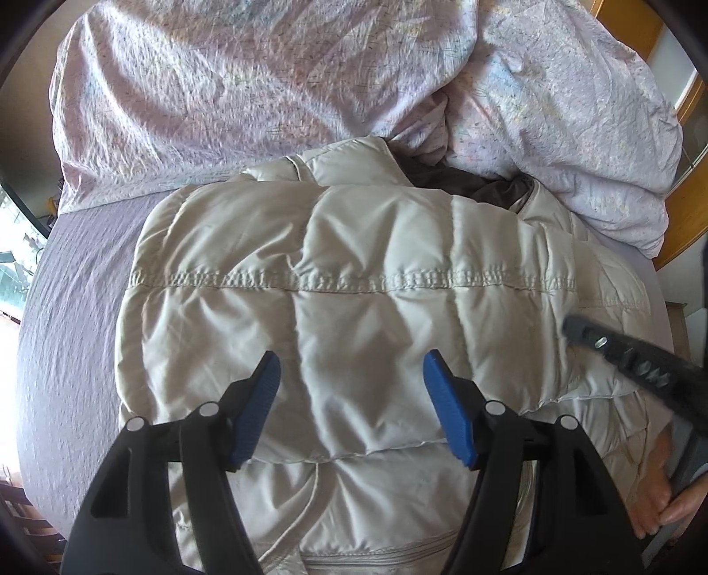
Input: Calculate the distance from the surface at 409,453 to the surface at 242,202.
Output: 188 mm.
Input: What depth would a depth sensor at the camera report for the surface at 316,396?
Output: 129 mm.
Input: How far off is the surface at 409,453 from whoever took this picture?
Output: 137 mm.
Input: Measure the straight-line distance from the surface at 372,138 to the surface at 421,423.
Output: 247 mm.
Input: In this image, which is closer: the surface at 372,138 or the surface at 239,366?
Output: The surface at 239,366.
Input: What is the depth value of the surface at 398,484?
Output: 123 mm.
